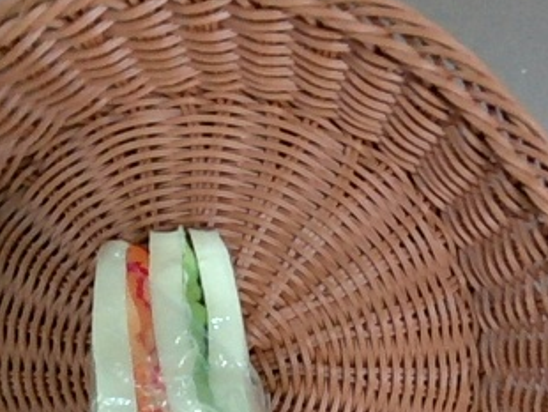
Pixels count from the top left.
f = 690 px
**Question:** Less than 36 centimetres between the lens and the spot at (x=115, y=398)?
A. Yes
B. No
**Answer:** A

**Question:** The spot at (x=186, y=188) to the spot at (x=115, y=398), how far?
A. 9.4 centimetres
B. 19.6 centimetres
**Answer:** A

**Question:** Work out how far the spot at (x=11, y=38) is from the camera's viewpoint.
A. 23.5 centimetres
B. 77.4 centimetres
C. 42.7 centimetres
D. 13.0 centimetres
**Answer:** A

**Question:** I'd like the distance from the camera to the spot at (x=456, y=345).
A. 26.9 centimetres
B. 6.5 centimetres
C. 3.2 centimetres
D. 13.2 centimetres
**Answer:** A

**Question:** So how far is the spot at (x=456, y=345) from the spot at (x=303, y=29)?
A. 13.5 centimetres
B. 22.6 centimetres
**Answer:** A

